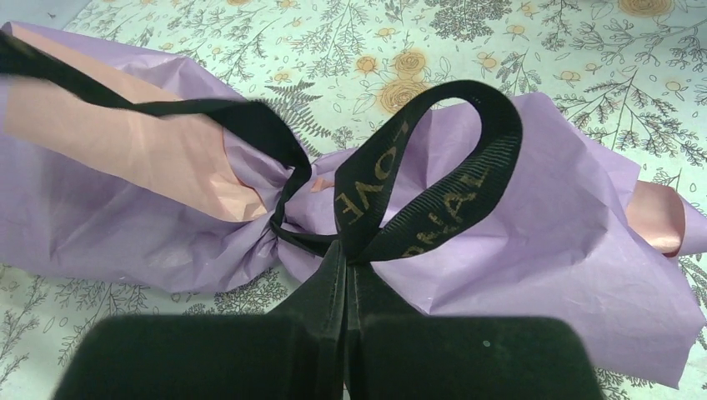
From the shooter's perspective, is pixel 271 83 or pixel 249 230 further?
pixel 271 83

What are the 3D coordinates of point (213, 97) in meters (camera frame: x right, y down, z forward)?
(-0.099, -0.074, 0.249)

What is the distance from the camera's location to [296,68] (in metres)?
0.341

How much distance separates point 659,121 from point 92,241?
37.6cm

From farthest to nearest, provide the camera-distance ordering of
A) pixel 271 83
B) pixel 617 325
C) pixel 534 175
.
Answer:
1. pixel 271 83
2. pixel 534 175
3. pixel 617 325

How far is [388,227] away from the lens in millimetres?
100

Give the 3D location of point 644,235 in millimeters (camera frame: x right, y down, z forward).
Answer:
(126, 14, 155)

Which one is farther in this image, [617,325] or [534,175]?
[534,175]

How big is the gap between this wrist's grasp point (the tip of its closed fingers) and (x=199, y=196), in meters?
0.093

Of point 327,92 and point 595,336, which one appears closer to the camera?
point 595,336

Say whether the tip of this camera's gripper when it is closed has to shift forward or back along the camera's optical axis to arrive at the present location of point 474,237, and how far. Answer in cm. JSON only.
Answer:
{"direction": "forward", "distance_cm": 2.8}

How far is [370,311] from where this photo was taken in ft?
0.264

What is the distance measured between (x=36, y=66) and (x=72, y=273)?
129 millimetres

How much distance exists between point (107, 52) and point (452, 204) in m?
0.269

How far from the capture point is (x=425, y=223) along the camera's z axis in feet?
0.324

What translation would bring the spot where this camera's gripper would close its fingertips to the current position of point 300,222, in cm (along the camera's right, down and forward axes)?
(-2.9, -0.8, 5.4)

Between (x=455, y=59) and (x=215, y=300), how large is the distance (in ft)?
0.892

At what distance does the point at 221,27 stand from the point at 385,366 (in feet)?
1.470

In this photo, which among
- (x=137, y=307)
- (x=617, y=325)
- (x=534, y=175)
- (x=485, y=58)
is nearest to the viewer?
(x=617, y=325)

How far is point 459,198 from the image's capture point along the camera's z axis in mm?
95

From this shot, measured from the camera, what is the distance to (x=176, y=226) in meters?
0.210

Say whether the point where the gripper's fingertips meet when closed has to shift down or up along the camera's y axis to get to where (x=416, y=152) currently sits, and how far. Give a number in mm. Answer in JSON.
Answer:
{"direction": "up", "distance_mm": 51}

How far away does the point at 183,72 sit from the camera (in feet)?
0.849

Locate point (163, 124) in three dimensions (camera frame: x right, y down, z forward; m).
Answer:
(-0.102, -0.042, 0.190)

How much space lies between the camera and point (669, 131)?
24.2 cm

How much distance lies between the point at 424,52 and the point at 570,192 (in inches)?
8.26

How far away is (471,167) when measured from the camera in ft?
0.303
